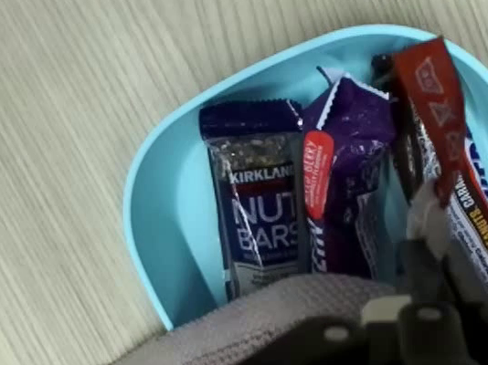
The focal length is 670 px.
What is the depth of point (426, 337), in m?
0.121
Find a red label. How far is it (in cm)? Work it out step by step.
Position in the image: (319, 141)
Edges: (318, 130), (318, 219)
Apparent size = 219 − 130 = 89 px
Real size ≈ 3.9 cm
Depth = focal length × real size ÷ apparent size = 670 × 3.9 ÷ 89 = 29.4 cm
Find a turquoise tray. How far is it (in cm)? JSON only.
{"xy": [169, 205], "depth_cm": 34.0}
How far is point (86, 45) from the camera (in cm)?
32.3
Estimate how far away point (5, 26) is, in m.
0.327
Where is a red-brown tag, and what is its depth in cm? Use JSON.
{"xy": [440, 85], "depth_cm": 17.4}
